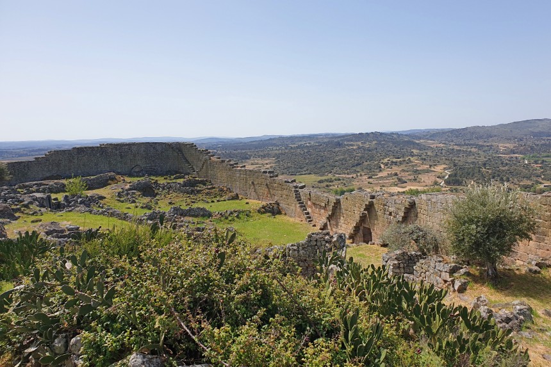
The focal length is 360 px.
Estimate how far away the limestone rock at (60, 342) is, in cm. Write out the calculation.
Endpoints: (61, 334), (61, 354)
Actual span ≈ 26.2 cm
Span in pixels = 354 − 334 = 20 px
Distance from the camera = focal length × actual span ÷ span in pixels = 360 × 26.2 ÷ 20 = 471.6 cm
